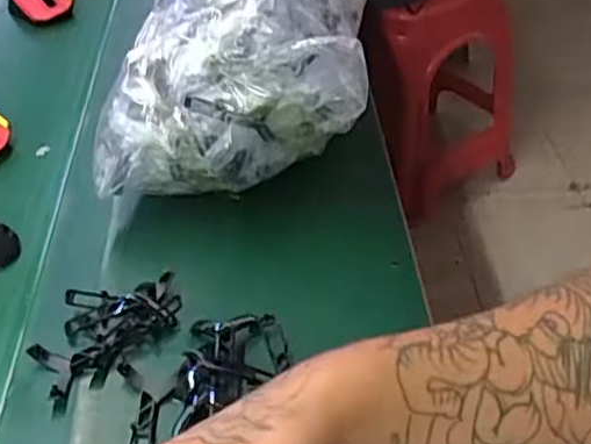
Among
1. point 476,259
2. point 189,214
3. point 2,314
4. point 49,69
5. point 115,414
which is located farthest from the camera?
point 476,259

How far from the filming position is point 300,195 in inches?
25.13

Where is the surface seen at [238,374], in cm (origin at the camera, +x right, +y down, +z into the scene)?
(-3.7, 10.0, 50.6)

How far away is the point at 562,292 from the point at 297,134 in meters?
0.26

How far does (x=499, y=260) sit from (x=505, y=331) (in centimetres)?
128.1

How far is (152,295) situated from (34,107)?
0.34 metres

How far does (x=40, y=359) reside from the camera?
1.731 feet

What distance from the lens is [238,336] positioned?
1.801ft

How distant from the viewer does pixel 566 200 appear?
5.394 ft

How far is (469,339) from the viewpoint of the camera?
0.38 metres

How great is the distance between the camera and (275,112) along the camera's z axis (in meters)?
0.57

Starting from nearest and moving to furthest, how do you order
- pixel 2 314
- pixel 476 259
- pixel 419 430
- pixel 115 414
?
pixel 419 430 → pixel 115 414 → pixel 2 314 → pixel 476 259

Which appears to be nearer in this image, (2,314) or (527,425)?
(527,425)

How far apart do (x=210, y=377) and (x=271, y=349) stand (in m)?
0.06

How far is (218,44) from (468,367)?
315mm

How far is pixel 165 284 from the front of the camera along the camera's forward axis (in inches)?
22.63

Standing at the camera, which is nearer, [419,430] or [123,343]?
[419,430]

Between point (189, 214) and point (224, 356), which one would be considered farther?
point (189, 214)

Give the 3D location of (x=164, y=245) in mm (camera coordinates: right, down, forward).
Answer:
(-112, 20, 654)

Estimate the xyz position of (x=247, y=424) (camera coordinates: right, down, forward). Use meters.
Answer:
(-0.020, 0.084, 0.323)

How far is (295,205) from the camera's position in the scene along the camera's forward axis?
2.106 ft

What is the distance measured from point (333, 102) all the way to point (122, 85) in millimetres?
165

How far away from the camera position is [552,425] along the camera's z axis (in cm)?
38.5
